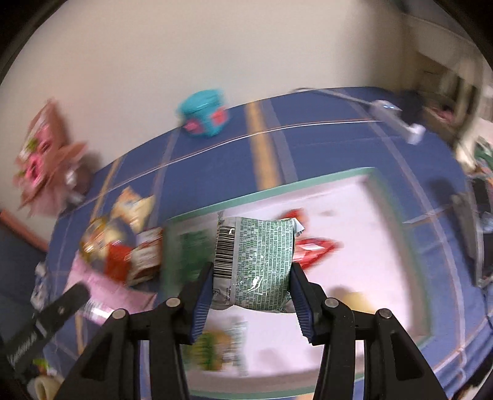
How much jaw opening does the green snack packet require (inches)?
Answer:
1.9
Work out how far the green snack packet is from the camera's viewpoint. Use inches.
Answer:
4.5
